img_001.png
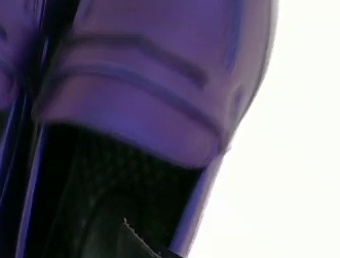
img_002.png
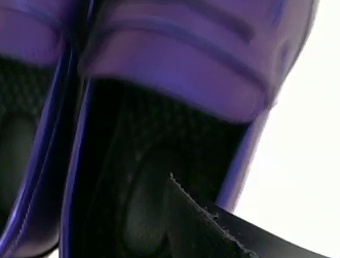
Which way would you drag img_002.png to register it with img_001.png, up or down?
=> down
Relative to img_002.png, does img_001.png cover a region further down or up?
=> up
